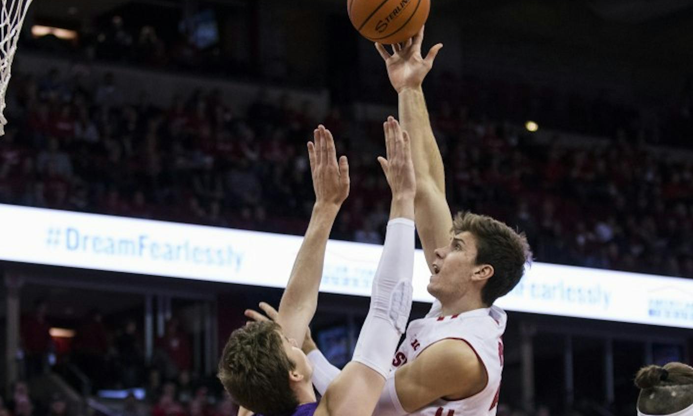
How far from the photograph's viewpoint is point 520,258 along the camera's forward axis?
8.42 meters

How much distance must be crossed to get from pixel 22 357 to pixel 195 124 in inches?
216

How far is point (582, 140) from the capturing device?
5039 cm

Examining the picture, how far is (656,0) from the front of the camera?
47.4 meters

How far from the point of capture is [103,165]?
36354mm

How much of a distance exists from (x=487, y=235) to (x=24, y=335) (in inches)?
1087

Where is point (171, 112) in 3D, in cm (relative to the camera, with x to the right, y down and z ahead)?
(-244, -133, 3977)

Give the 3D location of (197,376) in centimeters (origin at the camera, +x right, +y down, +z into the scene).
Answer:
(-185, 210, 3544)

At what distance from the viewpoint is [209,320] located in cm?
4060

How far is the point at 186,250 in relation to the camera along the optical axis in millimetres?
33701

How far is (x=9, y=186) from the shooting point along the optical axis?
33750 mm

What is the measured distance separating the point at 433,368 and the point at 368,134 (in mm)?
37446

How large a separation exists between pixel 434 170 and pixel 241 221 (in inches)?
990

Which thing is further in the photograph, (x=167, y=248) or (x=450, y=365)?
(x=167, y=248)

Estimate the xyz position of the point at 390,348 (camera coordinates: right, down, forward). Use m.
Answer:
(0.11, 0.35, 7.08)

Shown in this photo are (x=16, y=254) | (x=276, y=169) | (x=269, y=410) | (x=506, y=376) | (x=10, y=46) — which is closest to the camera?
(x=269, y=410)

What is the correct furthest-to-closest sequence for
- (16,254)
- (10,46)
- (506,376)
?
(506,376), (16,254), (10,46)

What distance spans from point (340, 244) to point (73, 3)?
39.6ft

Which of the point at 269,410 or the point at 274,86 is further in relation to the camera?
the point at 274,86

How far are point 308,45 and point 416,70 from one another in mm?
40590

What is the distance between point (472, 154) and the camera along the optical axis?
145 ft

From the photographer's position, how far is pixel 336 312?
141 ft

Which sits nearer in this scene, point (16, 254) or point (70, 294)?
point (16, 254)
